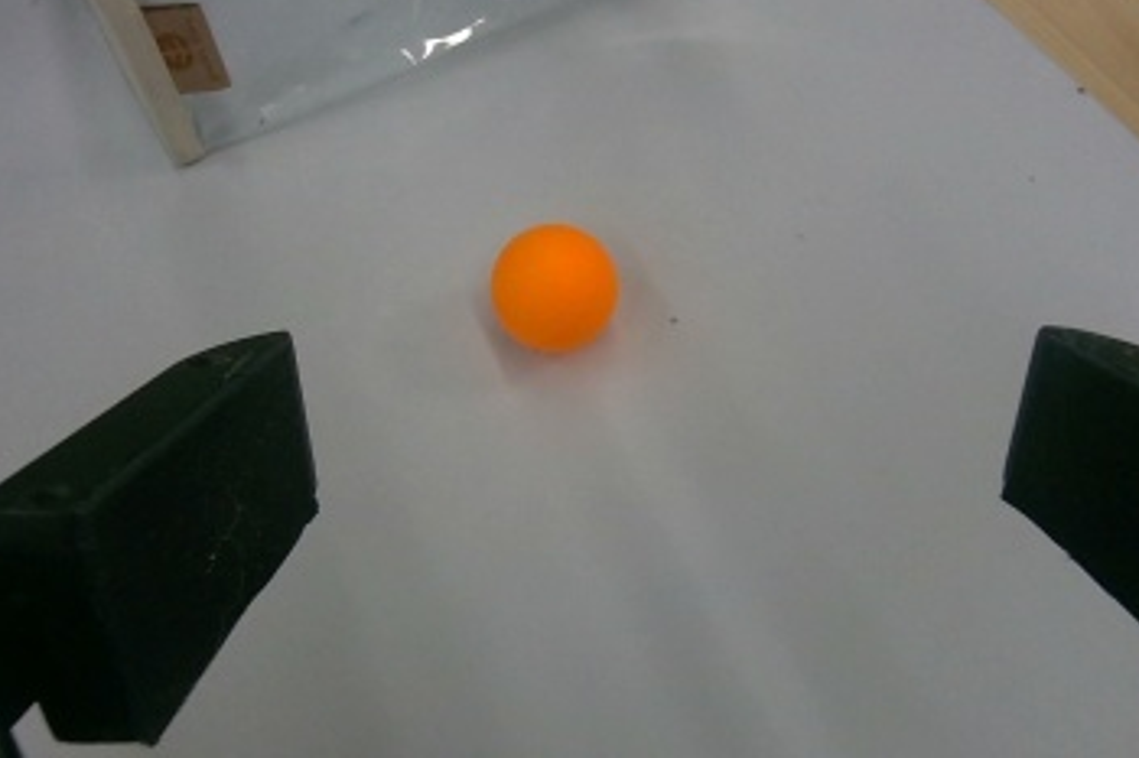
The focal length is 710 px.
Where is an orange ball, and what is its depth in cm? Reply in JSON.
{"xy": [554, 284], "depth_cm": 21.0}
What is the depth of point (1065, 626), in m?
0.204
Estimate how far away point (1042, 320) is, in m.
0.245
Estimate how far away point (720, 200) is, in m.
0.265
